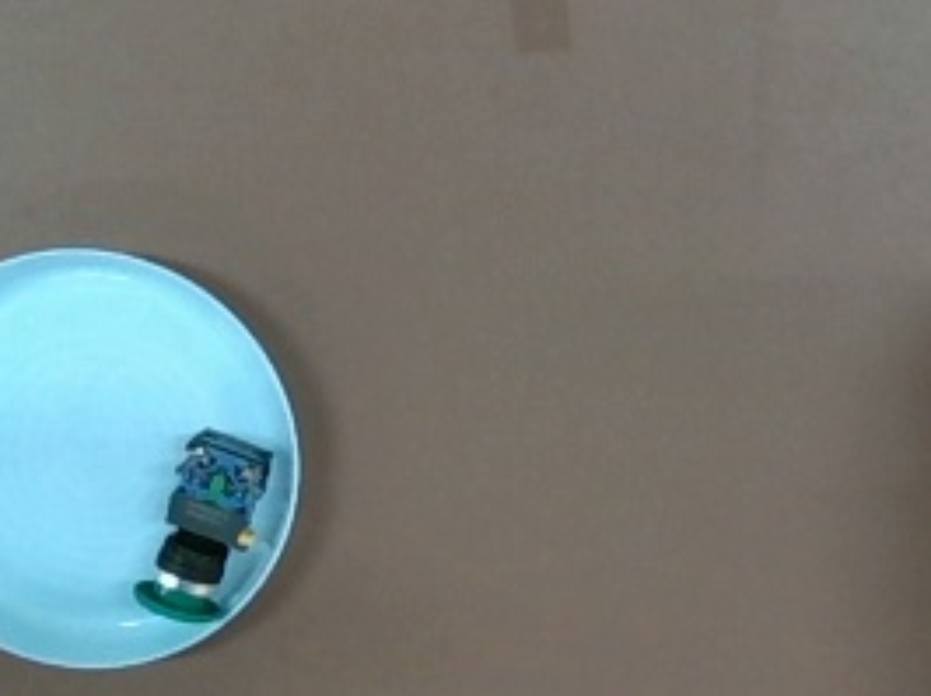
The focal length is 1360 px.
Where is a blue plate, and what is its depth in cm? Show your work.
Pixel: (50, 382)
Edge pixels: (85, 250), (85, 666)
Size in pixels = 666 - 250 = 416 px
Real size: about 18.3 cm
Distance from the camera = focal length * real size / size in pixels = 1360 * 18.3 / 416 = 59.8 cm
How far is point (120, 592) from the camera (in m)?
0.606
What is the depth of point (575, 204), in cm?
58.7
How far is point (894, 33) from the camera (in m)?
0.578
